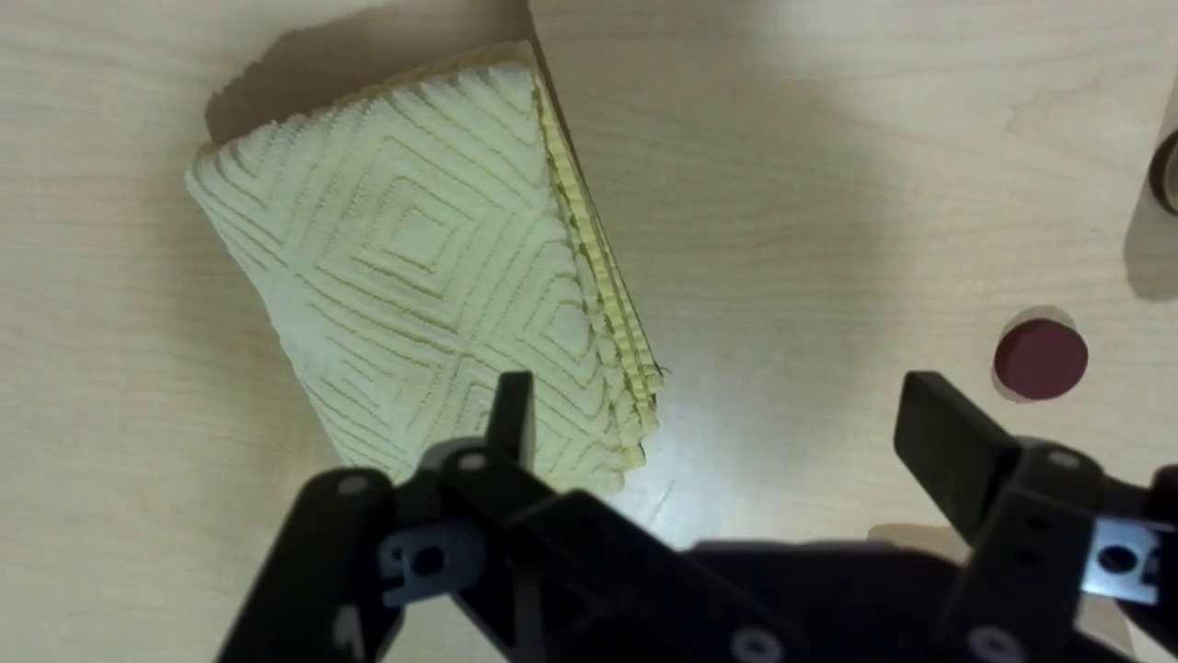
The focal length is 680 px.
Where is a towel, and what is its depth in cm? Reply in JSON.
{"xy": [404, 275], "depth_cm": 28.7}
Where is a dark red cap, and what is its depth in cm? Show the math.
Position in the image: (1040, 360)
Edges: (1001, 339), (1079, 379)
Size in pixels = sqrt((1079 - 1001)^2 + (379 - 339)^2) = 88 px
Real size ≈ 4.2 cm
Distance from the camera = focal length * real size / size in pixels = 680 * 4.2 / 88 = 32.5 cm
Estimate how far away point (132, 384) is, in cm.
35.9
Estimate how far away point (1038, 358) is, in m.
0.337
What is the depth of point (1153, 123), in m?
0.313
